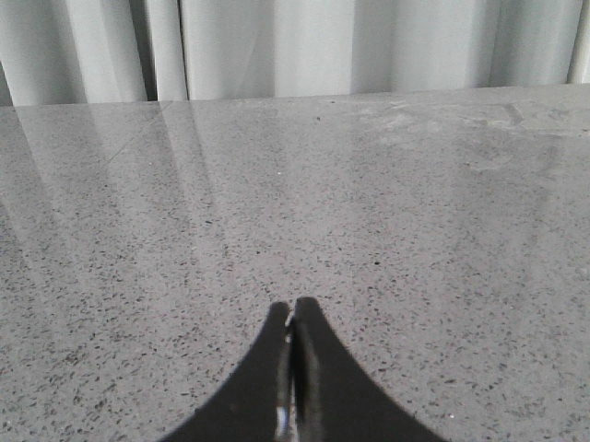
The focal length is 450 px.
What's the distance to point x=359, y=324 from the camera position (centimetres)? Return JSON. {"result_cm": 22.7}
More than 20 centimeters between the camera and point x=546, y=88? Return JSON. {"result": true}
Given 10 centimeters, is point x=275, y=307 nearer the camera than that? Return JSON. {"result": false}
